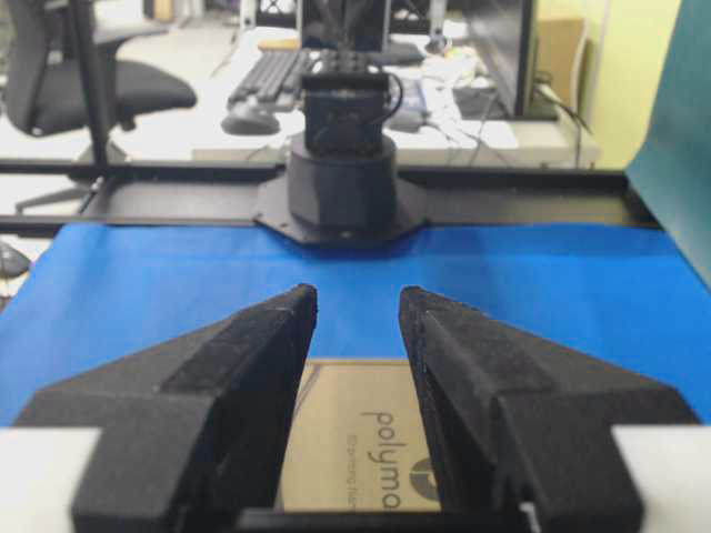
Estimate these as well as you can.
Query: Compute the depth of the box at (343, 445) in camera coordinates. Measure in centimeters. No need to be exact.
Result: 35 centimeters
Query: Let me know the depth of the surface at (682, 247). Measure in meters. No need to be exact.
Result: 0.53 meters
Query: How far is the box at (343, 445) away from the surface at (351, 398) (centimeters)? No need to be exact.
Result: 4 centimeters
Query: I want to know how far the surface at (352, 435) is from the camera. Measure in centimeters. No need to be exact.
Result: 36 centimeters
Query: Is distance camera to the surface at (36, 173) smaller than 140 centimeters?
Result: Yes
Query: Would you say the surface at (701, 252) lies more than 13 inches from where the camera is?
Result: Yes
